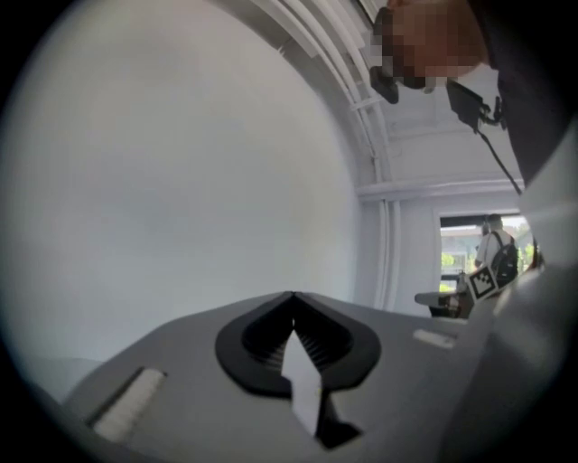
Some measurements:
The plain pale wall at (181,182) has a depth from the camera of 29.6 cm.
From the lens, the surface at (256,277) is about 47.9 cm away.
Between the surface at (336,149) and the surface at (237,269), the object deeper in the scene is the surface at (336,149).
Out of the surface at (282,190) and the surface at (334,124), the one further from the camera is the surface at (334,124).
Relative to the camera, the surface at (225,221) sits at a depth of 39.7 cm.
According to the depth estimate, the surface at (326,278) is 92.8 cm from the camera.
